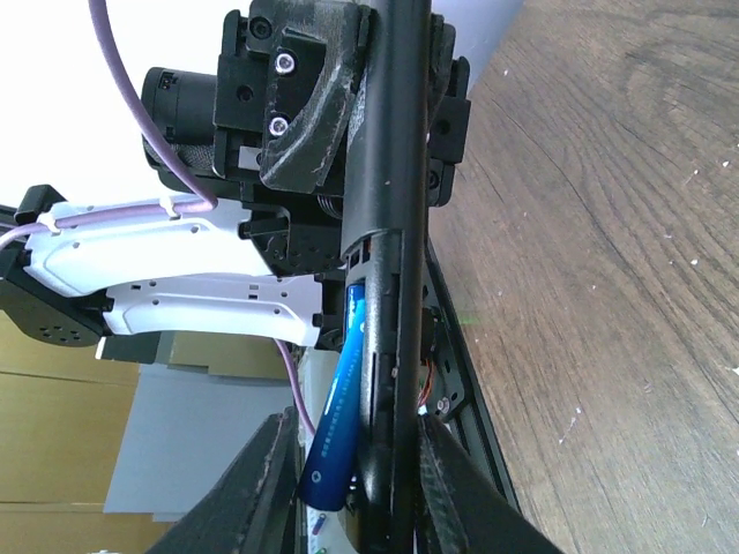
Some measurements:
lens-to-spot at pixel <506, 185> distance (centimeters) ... 46.9
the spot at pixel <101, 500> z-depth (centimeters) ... 262.0
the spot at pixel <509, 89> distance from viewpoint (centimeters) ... 50.0
